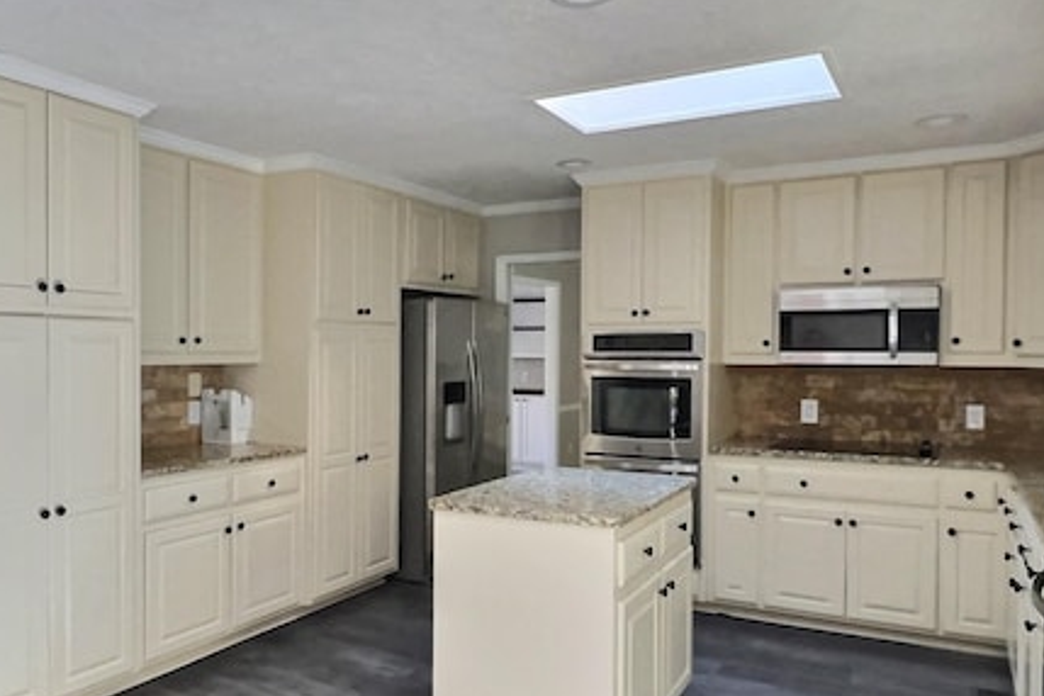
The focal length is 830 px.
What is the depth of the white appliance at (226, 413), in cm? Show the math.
Opposite edges: (226, 388), (226, 444)
Physical size: about 29.0 cm
Size in the image = 444 - 388 = 56 px
Depth = focal length * physical size / size in the image = 830 * 29.0 / 56 = 429.8 cm
